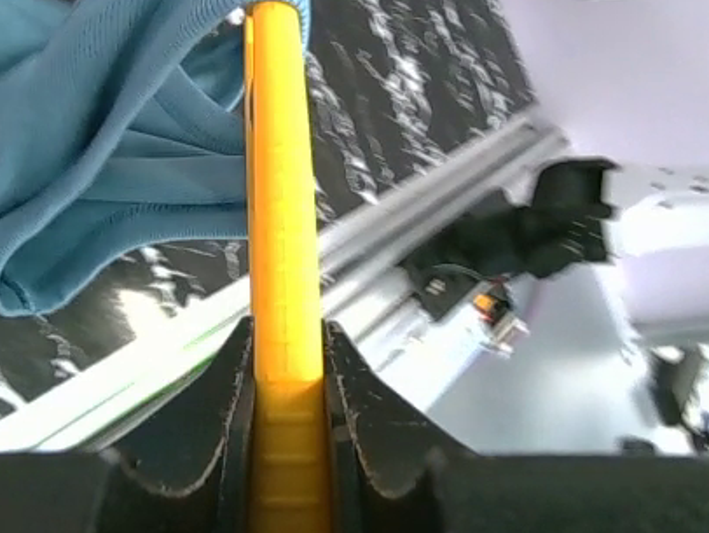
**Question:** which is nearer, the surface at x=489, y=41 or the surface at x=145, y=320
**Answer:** surface at x=145, y=320

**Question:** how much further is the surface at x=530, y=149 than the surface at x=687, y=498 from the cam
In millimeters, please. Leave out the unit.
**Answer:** 788

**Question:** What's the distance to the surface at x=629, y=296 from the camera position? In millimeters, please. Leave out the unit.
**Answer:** 930

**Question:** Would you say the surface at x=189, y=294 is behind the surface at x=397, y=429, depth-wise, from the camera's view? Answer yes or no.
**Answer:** Yes.

